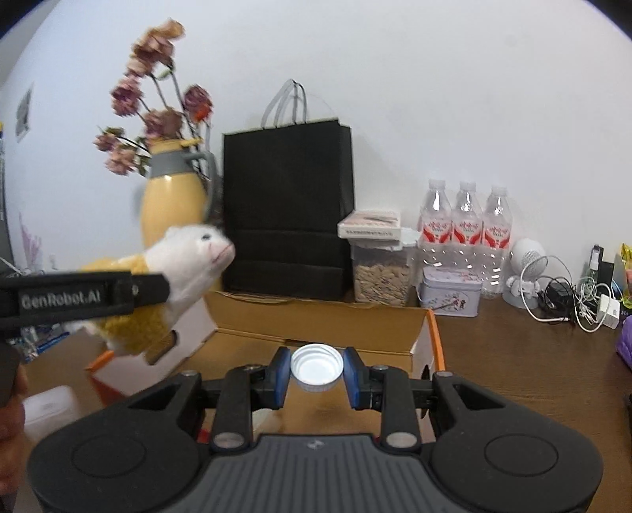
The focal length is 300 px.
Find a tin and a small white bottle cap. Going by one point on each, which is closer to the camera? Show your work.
Tin: pixel (450, 292), depth ≈ 45.5 cm
Small white bottle cap: pixel (316, 365), depth ≈ 12.9 cm
Compare the depths: 12.9 < 45.5
Closer: small white bottle cap
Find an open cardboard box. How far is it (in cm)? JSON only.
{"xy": [316, 315], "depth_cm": 38.4}
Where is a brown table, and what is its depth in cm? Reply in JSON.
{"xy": [513, 375], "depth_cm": 30.5}
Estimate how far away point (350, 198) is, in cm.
53.2
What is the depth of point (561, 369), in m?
0.293
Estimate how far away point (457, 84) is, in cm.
42.9
